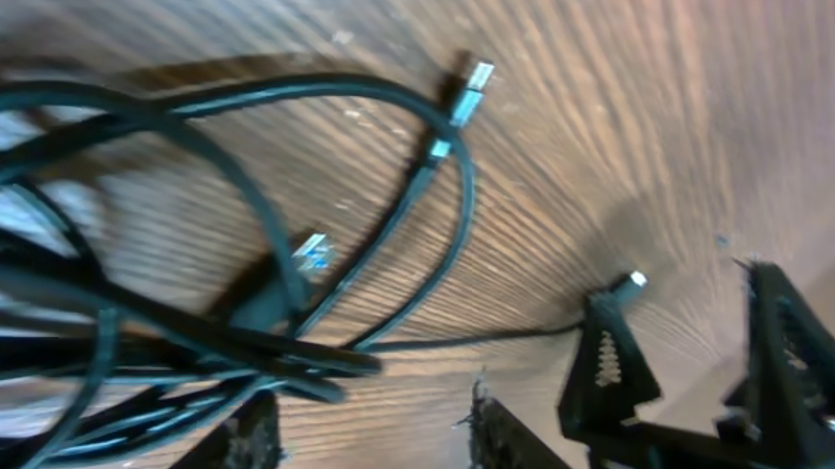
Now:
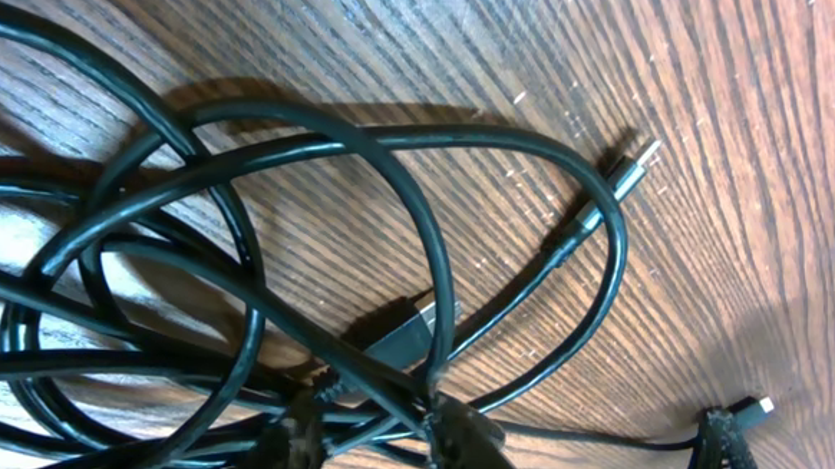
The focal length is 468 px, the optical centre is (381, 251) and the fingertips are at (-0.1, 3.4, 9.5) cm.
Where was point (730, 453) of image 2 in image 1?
[611, 328]
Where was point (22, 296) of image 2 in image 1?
out of view
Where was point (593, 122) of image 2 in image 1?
[423, 51]
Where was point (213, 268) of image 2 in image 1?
[42, 274]
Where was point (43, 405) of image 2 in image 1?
out of view
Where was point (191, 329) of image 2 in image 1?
[52, 320]
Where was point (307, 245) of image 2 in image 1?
[155, 219]
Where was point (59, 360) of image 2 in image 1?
out of view
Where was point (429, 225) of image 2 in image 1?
[257, 197]
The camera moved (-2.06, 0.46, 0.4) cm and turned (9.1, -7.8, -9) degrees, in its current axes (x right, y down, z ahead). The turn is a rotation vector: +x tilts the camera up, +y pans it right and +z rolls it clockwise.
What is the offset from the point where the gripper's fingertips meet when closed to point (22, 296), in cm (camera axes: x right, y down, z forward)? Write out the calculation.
Match in image 1: out of view, so can't triangulate
Depth by eye ≈ 9.3 cm
Right of the camera = (x − centre x) × depth / focal length = (22 − 381) × 9.3 / 468 = -7.1 cm
Down from the camera = (y − centre y) × depth / focal length = (296 − 251) × 9.3 / 468 = 0.9 cm
Offset = (right, down, depth) − fingertips = (-7.1, 0.9, 9.3) − (-0.1, 3.4, 9.5) = (-7.0, -2.5, -0.2) cm
Between the fingers? no
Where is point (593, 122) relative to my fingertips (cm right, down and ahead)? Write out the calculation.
Match in image 1: (423, 51)
Lens distortion: small
Corrected for the turn = (423, 51) rotated by (-9.1, 7.8, 9) degrees = (509, 143)
Shift in x = 509 − 593 = -84 px
Pixels from centre = 509 − 381 = 128 px
Depth = (focal length × move right − pixels from centre × move ahead) / shift = (468 × (-2.06) − 128 × 0.4) / (-84) = (-964.08 − 51.2) / (-84) = -1015.28 / (-84) = 12.1 cm
Right of the camera = (x − centre x) × depth / focal length = (593 − 381) × 12.1 / 468 = 5.5 cm
Down from the camera = (y − centre y) × depth / focal length = (122 − 251) × 12.1 / 468 = -3.3 cm
Offset = (right, down, depth) − fingertips = (5.5, -3.3, 12.1) − (-0.1, 3.4, 9.5) = (5.6, -6.7, 2.6) cm
Between the fingers? no
